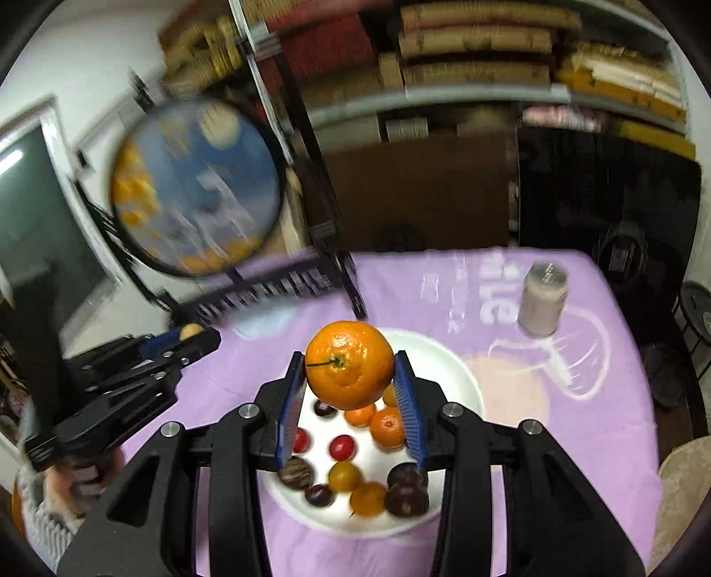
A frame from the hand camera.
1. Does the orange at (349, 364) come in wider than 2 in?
No
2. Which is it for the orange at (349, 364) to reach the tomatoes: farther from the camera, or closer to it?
farther
